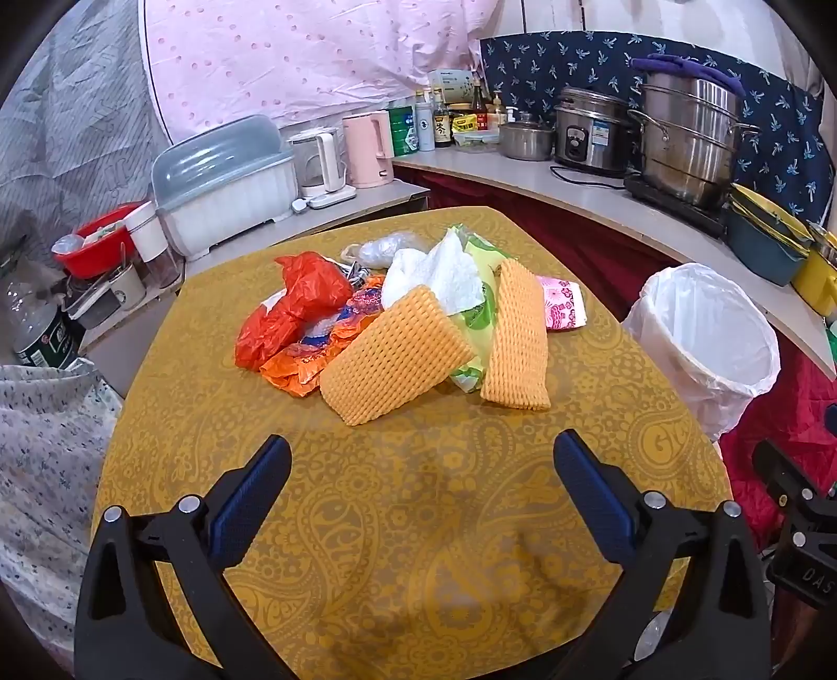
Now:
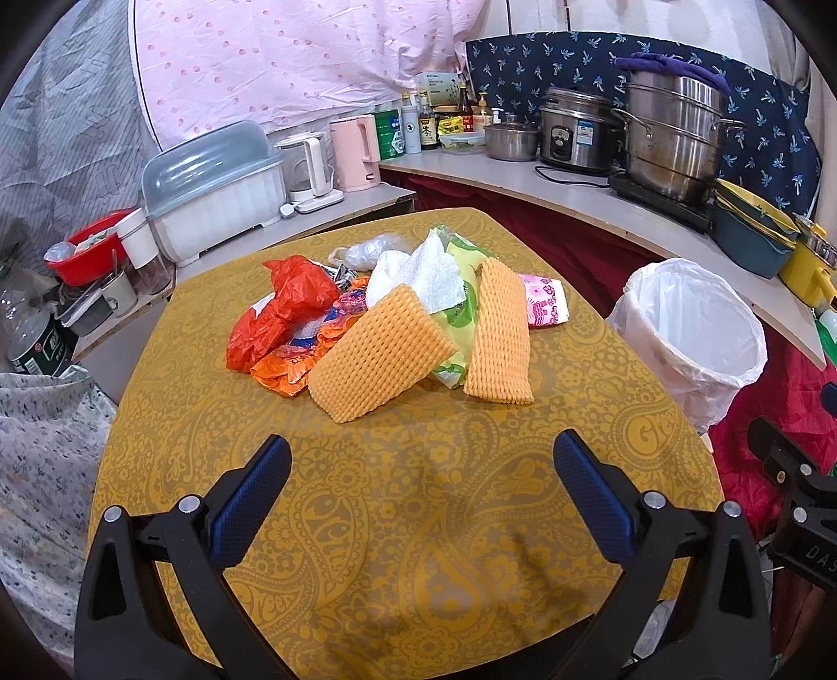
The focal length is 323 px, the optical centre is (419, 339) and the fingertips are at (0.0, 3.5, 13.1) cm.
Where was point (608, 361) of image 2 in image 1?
[624, 368]
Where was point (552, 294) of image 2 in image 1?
[569, 297]
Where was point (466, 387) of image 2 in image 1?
[483, 391]
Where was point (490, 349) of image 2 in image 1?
[509, 353]
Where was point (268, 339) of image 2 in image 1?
[278, 337]
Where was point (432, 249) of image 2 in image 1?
[450, 248]
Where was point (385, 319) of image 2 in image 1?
[402, 321]
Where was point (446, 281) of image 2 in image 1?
[464, 282]
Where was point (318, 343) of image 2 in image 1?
[330, 343]
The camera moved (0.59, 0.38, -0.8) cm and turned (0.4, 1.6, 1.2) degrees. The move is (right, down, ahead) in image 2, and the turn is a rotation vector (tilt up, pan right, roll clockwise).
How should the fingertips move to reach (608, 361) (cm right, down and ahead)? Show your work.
In image 1: (624, 368)
Lens distortion: too large to triangulate
Depth ≈ 30.0 cm
Right of the camera ≈ 20.0 cm
Down from the camera ≈ 2.4 cm
Offset = (right, down, depth) - fingertips = (20.0, 2.4, 30.0) - (0.0, 3.5, 13.1) = (20.0, -1.1, 16.9) cm
Would closing now pinch that exact spot? no
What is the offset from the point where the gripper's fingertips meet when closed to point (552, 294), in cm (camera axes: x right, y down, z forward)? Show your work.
In image 1: (569, 297)
Lens distortion: small
With the camera's turn undone = (569, 297) rotated by (-0.4, -1.6, -1.2) degrees = (557, 297)
Shift in x = 557 - 552 = 5 px, too small to triangulate
Depth ≈ 33.7 cm
Right of the camera ≈ 14.8 cm
Down from the camera ≈ -5.1 cm
Offset = (right, down, depth) - fingertips = (14.8, -5.1, 33.7) - (0.0, 3.5, 13.1) = (14.8, -8.6, 20.6) cm
Would closing now pinch that exact spot? no
